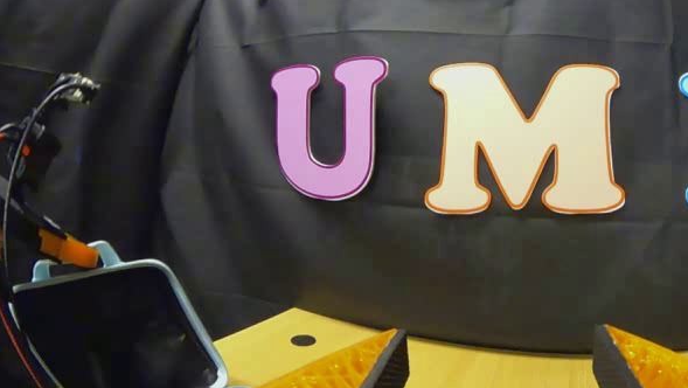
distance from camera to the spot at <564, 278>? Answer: That's 576 millimeters.
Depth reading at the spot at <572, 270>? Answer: The spot at <572, 270> sits about 567 millimeters away.
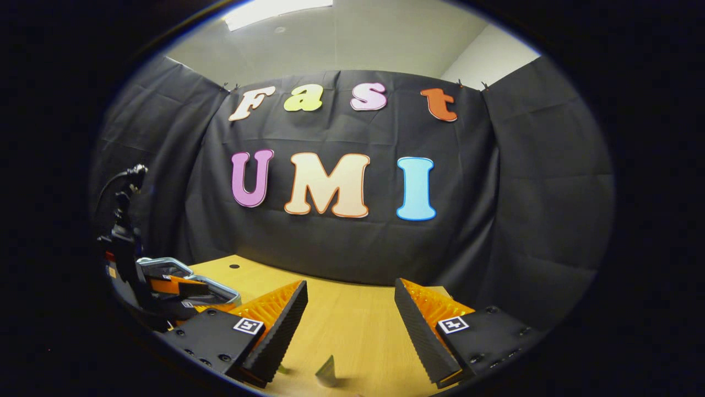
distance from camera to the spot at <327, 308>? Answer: That's 520 millimeters.
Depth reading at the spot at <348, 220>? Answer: The spot at <348, 220> sits about 747 millimeters away.
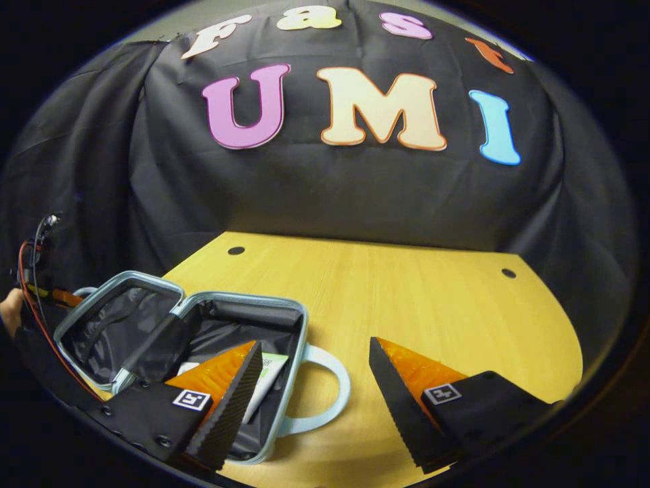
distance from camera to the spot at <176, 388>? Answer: That's 60 millimeters.
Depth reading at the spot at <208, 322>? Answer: The spot at <208, 322> sits about 349 millimeters away.
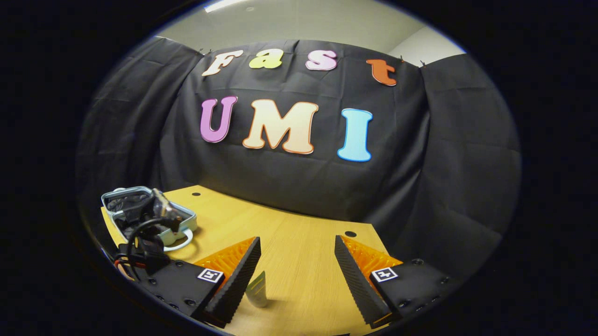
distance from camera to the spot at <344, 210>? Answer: That's 757 millimeters.
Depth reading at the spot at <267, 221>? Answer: The spot at <267, 221> sits about 640 millimeters away.
